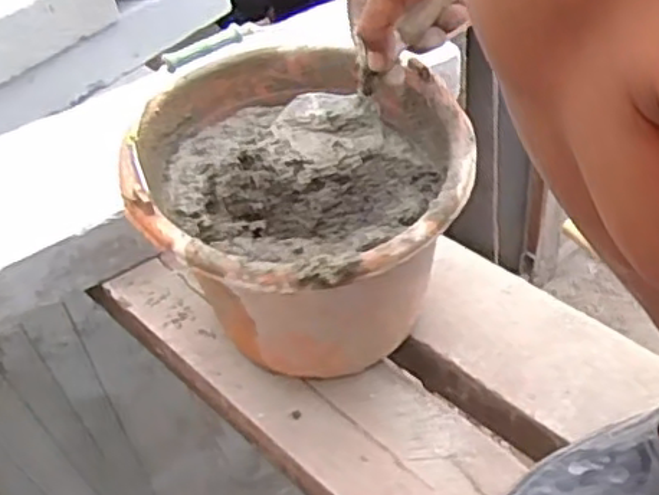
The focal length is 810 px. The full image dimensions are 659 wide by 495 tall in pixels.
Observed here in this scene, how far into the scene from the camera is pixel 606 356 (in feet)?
2.204

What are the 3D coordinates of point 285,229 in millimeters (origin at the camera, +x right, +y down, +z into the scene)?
(-39, -16, 718)

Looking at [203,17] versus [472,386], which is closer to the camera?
[472,386]

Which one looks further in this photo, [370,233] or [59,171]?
[59,171]

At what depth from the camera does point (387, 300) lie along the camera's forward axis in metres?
0.626

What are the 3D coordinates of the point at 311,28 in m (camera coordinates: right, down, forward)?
(-0.022, -0.274, 1.002)

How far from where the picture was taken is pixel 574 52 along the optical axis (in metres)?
0.289

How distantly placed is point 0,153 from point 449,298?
1.669 feet

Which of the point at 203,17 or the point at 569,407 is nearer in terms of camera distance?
the point at 569,407

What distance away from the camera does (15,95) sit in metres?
0.967

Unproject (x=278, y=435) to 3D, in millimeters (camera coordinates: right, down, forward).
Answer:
(-42, 155, 671)

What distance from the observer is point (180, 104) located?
696 millimetres

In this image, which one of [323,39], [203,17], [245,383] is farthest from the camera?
[203,17]

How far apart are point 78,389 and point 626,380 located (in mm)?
2172

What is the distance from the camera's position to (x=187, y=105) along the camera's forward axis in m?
0.701

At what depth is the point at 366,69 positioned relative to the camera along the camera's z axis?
1.980 ft

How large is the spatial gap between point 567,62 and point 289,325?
371 millimetres

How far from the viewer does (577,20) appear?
281mm

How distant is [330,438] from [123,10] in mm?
652

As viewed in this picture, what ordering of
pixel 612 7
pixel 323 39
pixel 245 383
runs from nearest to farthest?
pixel 612 7 < pixel 245 383 < pixel 323 39

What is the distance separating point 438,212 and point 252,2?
1.186 m

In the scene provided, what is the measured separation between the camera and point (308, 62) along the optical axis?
72.5 centimetres

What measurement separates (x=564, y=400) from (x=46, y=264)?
48.1cm
